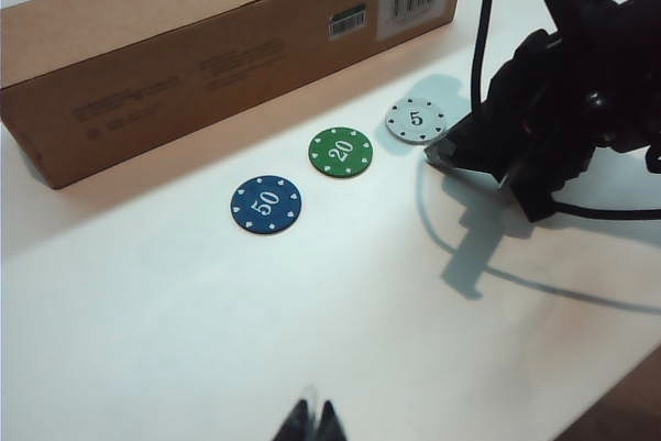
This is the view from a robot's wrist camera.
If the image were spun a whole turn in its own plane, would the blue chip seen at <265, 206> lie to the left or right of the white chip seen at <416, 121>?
Left
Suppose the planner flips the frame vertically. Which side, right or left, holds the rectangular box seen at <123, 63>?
Left
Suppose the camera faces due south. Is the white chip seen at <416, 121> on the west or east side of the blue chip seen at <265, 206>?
West
